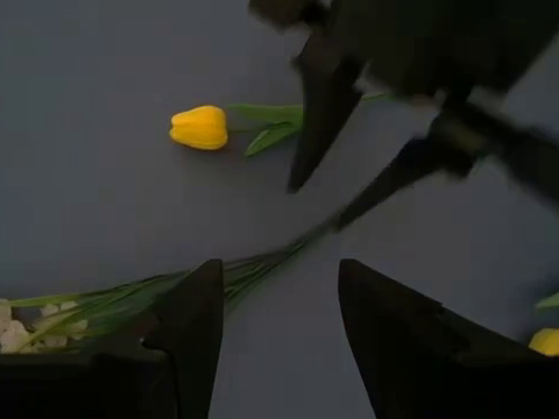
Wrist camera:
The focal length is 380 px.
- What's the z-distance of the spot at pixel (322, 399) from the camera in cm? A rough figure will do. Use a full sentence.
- The distance from the camera to the spot at pixel (322, 399) is 28 centimetres.
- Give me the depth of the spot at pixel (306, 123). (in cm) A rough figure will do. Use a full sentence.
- From where the picture was taken, the spot at pixel (306, 123) is about 21 centimetres away.
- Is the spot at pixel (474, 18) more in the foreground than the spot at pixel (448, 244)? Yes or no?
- yes
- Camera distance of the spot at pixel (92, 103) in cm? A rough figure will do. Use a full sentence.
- The spot at pixel (92, 103) appears at a camera distance of 30 centimetres.
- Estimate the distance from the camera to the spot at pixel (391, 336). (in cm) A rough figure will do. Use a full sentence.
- The distance from the camera to the spot at pixel (391, 336) is 8 centimetres.
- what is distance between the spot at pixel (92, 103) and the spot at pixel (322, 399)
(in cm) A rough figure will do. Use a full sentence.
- The actual distance between the spot at pixel (92, 103) and the spot at pixel (322, 399) is close to 30 centimetres.
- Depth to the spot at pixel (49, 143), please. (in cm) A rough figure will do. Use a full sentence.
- The depth at the spot at pixel (49, 143) is 29 centimetres.
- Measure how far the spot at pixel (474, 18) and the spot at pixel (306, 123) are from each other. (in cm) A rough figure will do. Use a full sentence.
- The estimated distance from the spot at pixel (306, 123) to the spot at pixel (474, 18) is 10 centimetres.
